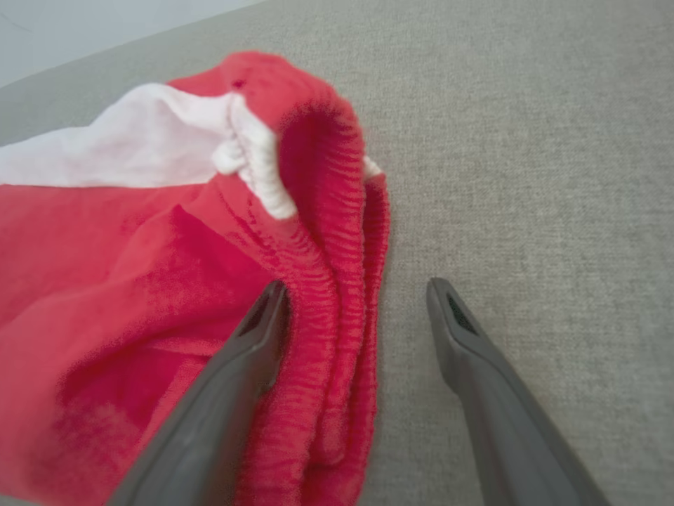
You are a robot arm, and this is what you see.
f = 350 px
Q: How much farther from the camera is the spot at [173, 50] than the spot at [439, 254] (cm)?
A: 15.4
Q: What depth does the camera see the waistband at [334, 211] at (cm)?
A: 9.8
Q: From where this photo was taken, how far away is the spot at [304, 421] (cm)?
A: 8.6
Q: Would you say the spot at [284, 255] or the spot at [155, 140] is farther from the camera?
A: spot at [155, 140]
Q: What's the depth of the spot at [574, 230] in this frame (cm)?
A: 9.5
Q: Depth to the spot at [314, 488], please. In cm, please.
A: 8.5
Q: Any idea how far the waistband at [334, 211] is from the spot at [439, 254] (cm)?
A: 3.5
